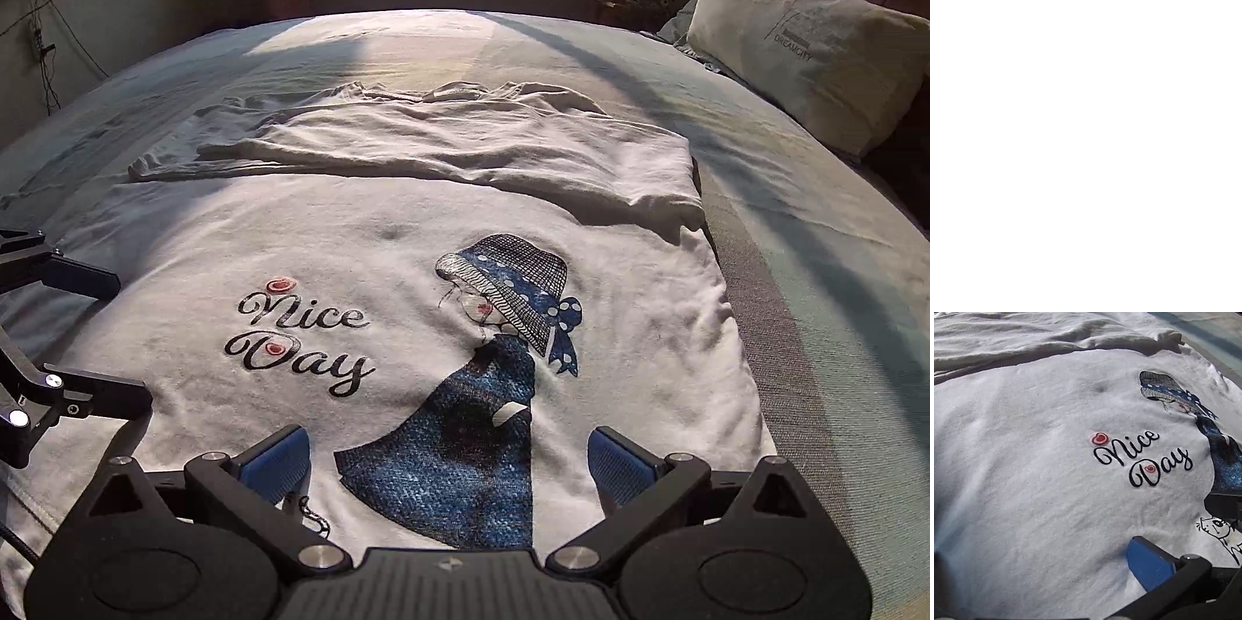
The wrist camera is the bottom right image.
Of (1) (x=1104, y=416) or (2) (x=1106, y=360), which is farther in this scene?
(2) (x=1106, y=360)

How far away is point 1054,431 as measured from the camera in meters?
0.208

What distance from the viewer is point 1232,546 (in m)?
0.177

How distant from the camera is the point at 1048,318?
32.9cm

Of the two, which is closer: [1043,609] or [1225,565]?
[1043,609]

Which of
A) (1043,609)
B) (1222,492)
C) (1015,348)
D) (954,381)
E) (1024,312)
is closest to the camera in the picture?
(1043,609)

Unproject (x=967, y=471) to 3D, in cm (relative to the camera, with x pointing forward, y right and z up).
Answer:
(16.9, -7.2, -0.3)

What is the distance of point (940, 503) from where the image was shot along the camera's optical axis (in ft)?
0.494

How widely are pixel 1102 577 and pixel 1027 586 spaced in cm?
3.9

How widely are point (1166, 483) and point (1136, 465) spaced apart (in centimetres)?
2.3

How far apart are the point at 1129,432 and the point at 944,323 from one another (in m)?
0.243

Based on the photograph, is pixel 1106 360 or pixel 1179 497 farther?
pixel 1106 360

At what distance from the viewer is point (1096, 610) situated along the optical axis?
0.440 feet

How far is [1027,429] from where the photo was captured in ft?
0.668

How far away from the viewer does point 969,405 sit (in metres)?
0.207

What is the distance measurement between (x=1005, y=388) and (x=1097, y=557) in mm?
153

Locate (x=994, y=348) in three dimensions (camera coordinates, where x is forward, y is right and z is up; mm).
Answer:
(268, -89, 117)

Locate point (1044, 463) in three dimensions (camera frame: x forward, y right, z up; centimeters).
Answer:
(18.6, -2.7, 0.1)

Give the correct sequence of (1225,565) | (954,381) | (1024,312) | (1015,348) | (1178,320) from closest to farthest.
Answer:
(1225,565) → (954,381) → (1015,348) → (1024,312) → (1178,320)

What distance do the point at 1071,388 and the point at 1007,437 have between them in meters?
0.081

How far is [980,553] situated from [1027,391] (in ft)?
0.463

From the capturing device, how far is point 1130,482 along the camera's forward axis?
189 mm

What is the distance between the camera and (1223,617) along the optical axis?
0.060 metres
